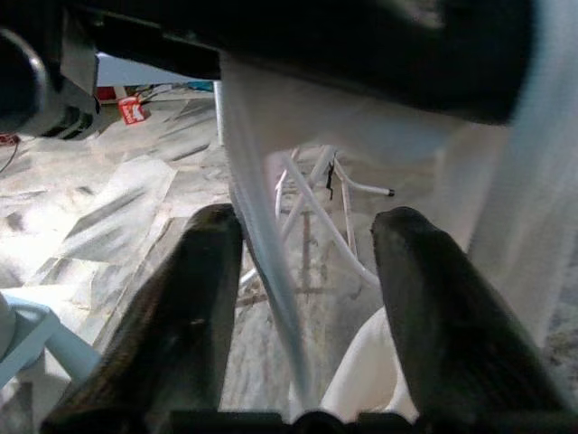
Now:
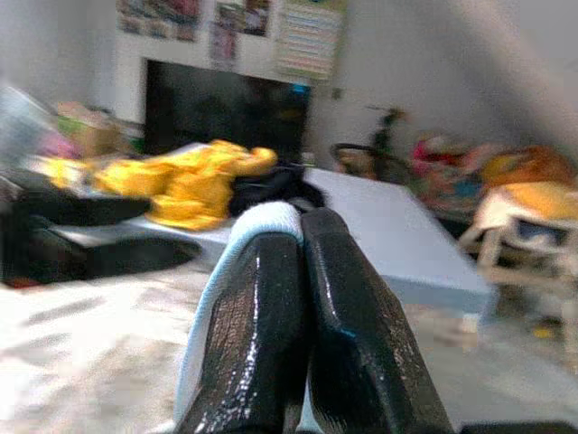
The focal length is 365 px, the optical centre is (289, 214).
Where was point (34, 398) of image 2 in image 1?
[110, 287]
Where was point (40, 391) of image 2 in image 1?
[113, 280]
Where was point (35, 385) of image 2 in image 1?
[107, 277]
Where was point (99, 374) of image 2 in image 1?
[161, 257]
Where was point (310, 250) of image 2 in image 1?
on the gripper
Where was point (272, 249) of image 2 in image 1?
on the gripper
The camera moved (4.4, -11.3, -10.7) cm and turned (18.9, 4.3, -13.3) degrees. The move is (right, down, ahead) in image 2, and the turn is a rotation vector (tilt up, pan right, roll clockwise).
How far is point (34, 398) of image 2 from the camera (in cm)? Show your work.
In image 1: (110, 287)
Lens distortion: small
Corrected for the turn = (110, 287) rotated by (-18.9, -4.3, 13.3) degrees = (22, 375)
Shift in y = 375 - 398 = -23 px
Pixels from centre = 375 - 214 = 161 px
Depth = (focal length * move down - pixels from centre * move ahead) / shift = (365 * (-11.3) - 161 * (-10.7)) / (-23) = (-4124.5 - (-1722.7)) / (-23) = -2401.8 / (-23) = 104.4 cm
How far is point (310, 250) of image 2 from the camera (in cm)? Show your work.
In image 1: it moves with the camera, so can't triangulate
Depth by eye ≈ 7.4 cm
